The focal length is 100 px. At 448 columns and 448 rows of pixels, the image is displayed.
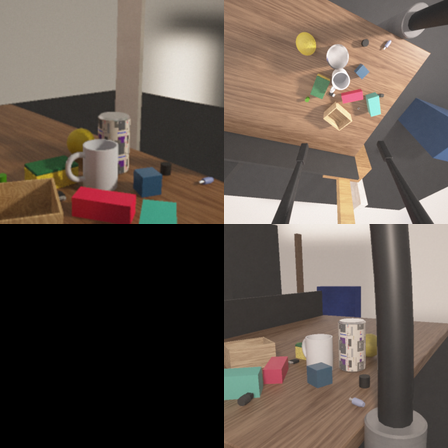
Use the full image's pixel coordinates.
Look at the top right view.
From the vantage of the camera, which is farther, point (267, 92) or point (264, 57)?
point (267, 92)

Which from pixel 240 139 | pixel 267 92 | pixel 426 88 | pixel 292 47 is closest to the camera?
pixel 292 47

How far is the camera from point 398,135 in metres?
1.843

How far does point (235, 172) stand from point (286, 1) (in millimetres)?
1338

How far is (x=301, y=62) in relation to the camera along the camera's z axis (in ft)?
1.333

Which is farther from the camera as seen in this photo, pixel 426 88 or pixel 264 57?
pixel 426 88

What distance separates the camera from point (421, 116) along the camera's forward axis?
4.229 ft

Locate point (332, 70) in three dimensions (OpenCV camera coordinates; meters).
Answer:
(-0.016, -0.174, 0.426)

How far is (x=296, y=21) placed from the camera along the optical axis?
338 mm

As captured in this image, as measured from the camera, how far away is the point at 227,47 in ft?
1.219

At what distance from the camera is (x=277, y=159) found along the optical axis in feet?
1.882

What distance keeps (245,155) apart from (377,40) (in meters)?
0.825

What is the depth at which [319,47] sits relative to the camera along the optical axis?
380 millimetres

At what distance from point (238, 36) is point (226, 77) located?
0.184 metres

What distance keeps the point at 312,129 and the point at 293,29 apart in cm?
46.1

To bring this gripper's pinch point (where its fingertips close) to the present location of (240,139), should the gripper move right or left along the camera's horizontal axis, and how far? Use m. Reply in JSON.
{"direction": "left", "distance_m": 0.573}

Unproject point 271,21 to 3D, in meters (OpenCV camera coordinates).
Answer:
(-0.219, -0.304, 0.337)

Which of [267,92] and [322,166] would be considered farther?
[322,166]

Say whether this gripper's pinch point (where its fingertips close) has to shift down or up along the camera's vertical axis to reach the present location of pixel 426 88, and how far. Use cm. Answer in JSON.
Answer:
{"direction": "up", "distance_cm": 36.2}

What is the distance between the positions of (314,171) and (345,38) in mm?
674

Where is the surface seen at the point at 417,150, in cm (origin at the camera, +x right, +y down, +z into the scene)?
(170.9, 81.1, 210.3)

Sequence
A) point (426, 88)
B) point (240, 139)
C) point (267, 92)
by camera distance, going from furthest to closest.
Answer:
point (426, 88), point (240, 139), point (267, 92)

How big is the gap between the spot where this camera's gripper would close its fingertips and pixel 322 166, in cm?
58.7

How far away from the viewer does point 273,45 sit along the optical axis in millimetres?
373

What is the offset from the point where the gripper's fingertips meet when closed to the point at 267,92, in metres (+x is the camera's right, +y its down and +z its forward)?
(-0.329, -0.134, 0.337)

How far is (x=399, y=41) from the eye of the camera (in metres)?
0.377

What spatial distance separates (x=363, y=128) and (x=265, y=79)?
1.833 ft
